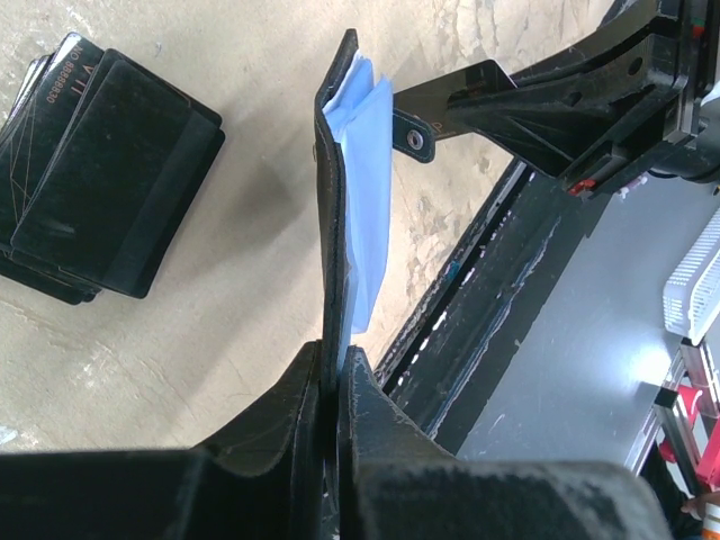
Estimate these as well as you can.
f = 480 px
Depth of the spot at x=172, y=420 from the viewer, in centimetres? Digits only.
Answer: 26.0
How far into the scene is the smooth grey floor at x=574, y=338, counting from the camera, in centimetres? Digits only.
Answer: 52.6
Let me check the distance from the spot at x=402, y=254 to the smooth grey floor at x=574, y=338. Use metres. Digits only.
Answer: 0.284
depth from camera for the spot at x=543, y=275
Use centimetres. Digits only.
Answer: 46.2
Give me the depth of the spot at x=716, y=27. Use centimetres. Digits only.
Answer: 20.0
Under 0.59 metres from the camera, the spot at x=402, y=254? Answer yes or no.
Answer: yes
